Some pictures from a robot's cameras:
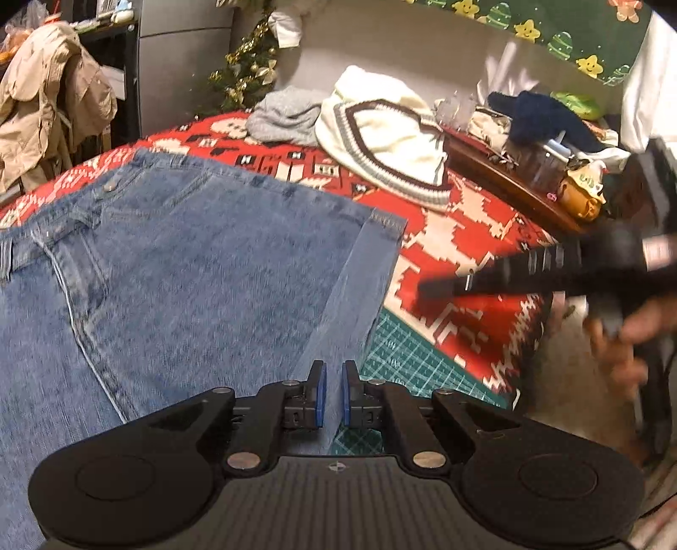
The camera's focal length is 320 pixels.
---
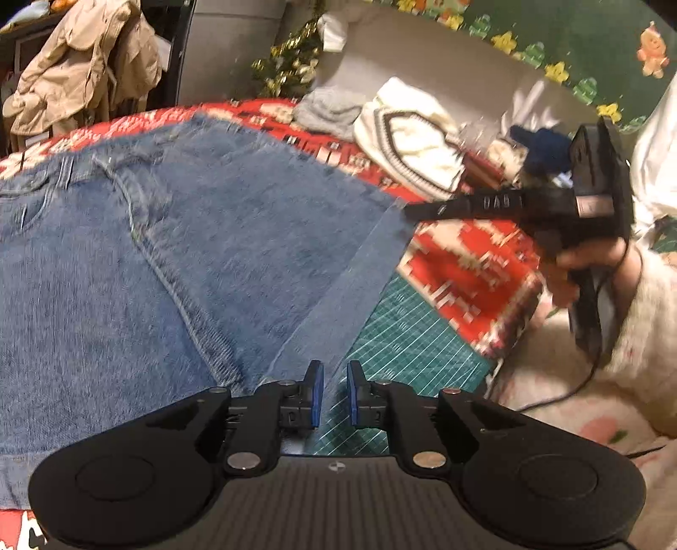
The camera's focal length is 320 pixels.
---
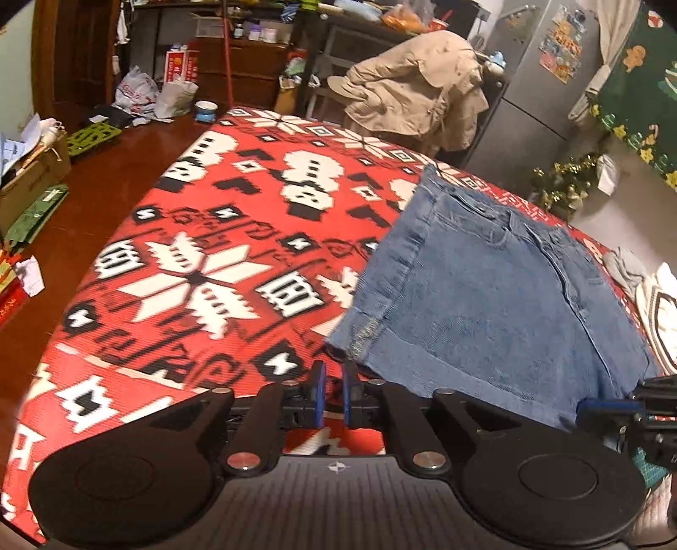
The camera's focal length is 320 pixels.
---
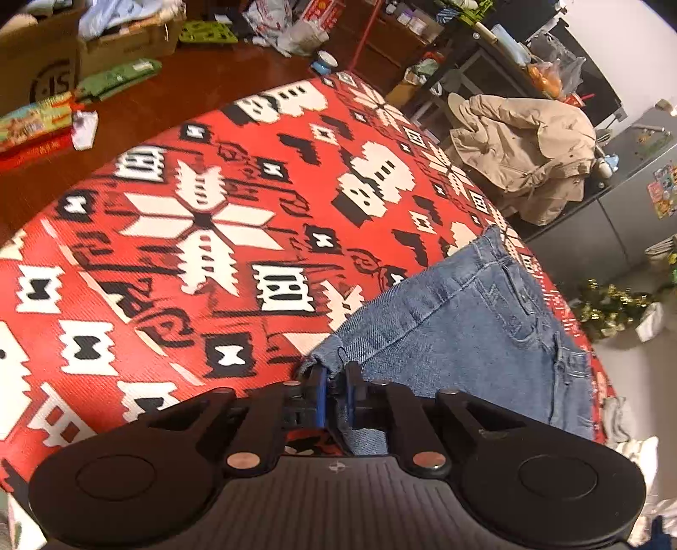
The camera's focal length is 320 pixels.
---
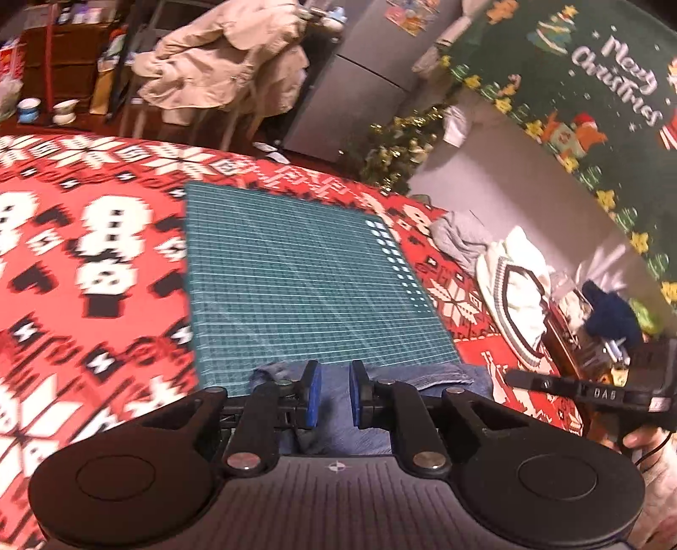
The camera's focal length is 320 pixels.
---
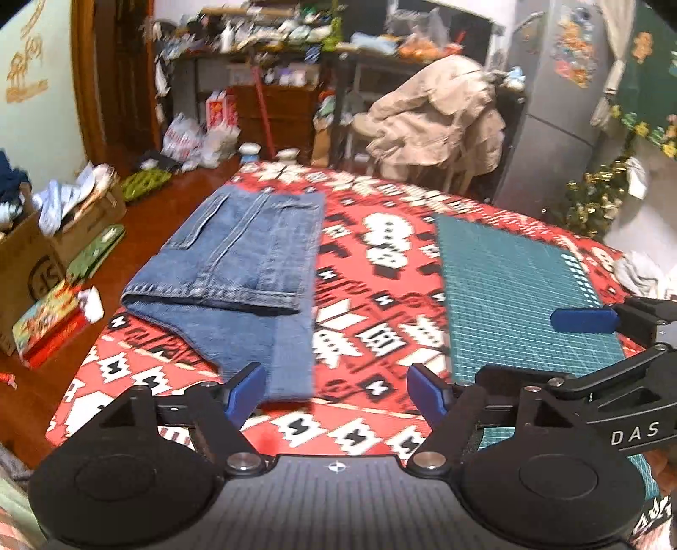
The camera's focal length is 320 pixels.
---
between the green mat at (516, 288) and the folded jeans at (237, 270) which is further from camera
Between the green mat at (516, 288) and the folded jeans at (237, 270), the more distant from the lens is the green mat.
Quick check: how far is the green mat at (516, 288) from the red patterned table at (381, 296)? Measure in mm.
Straight-line distance, the green mat at (516, 288) to the red patterned table at (381, 296): 185 mm.
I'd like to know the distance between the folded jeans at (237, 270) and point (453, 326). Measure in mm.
The distance from the folded jeans at (237, 270) to point (453, 326) is 213 mm.
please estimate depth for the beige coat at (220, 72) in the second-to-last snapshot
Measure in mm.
In camera coordinates, the beige coat at (220, 72) in the second-to-last snapshot has a depth of 655 mm.
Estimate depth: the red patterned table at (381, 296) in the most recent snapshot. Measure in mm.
The range from the camera to the red patterned table at (381, 296) in the most recent snapshot is 317 mm.
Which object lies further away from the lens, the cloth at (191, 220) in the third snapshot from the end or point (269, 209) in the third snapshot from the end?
As for the cloth at (191, 220) in the third snapshot from the end and point (269, 209) in the third snapshot from the end, the farther away is point (269, 209) in the third snapshot from the end.
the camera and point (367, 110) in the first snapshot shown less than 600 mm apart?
yes
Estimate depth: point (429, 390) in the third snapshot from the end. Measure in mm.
In camera coordinates, point (429, 390) in the third snapshot from the end has a depth of 195 mm.
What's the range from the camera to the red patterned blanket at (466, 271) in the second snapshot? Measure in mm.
The red patterned blanket at (466, 271) in the second snapshot appears at a camera distance of 295 mm.
